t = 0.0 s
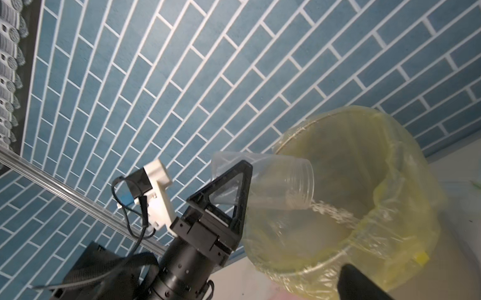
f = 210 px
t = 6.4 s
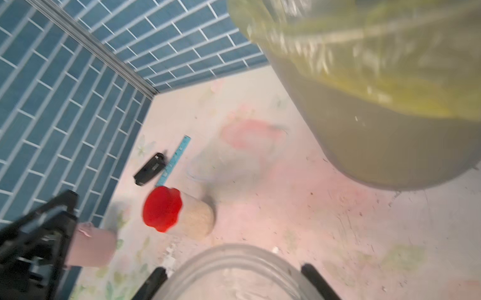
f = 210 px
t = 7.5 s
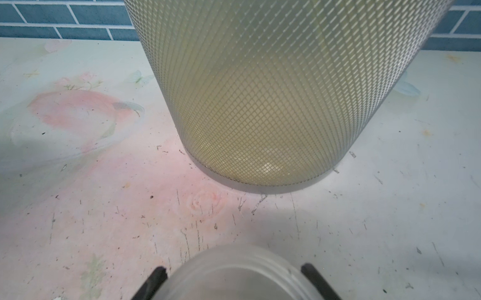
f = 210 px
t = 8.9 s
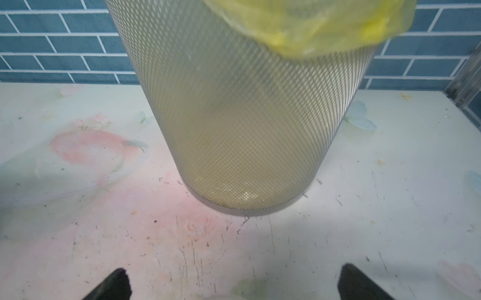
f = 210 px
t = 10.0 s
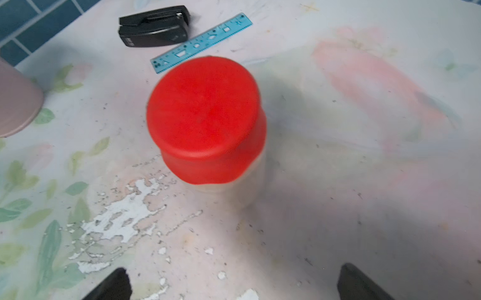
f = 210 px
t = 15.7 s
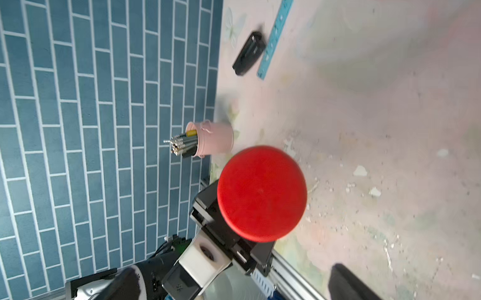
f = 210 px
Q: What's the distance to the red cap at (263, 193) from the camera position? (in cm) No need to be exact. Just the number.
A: 15
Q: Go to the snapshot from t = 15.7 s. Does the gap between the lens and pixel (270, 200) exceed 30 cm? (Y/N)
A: N
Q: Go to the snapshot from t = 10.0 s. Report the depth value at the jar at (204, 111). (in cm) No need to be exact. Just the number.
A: 11
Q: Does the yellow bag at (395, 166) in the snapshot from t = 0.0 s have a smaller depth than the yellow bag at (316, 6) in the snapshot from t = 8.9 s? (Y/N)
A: N
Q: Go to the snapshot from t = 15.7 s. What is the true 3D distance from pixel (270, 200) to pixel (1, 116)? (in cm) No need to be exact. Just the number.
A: 65
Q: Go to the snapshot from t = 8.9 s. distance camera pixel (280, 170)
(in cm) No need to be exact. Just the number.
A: 21
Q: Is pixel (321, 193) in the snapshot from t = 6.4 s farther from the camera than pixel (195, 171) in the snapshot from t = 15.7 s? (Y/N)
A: N
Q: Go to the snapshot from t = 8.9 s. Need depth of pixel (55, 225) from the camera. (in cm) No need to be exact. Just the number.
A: 26
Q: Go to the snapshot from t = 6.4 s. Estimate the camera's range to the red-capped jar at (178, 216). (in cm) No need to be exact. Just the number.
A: 35
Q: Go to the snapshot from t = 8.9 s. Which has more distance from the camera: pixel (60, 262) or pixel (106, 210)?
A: pixel (106, 210)
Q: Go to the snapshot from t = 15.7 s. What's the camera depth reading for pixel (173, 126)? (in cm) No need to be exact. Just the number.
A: 70
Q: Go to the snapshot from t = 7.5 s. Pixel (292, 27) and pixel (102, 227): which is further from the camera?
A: pixel (102, 227)
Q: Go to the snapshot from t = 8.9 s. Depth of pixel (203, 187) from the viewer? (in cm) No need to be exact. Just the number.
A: 25
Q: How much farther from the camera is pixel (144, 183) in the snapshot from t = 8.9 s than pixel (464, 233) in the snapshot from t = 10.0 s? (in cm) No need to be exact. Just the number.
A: 10
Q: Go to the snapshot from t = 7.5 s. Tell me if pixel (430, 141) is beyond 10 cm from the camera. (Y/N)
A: Y
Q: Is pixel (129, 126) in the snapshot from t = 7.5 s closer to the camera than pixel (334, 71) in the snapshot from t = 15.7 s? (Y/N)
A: Y
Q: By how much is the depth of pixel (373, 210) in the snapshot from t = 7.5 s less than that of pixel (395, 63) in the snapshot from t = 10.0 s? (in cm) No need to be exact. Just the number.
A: 7
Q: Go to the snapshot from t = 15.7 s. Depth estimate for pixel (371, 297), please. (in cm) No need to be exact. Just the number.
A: 7
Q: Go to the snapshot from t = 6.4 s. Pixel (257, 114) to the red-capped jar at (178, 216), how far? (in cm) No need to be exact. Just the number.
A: 29
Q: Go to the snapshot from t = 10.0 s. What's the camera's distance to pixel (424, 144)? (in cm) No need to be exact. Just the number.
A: 24
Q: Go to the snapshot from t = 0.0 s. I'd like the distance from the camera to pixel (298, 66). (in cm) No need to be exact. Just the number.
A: 46
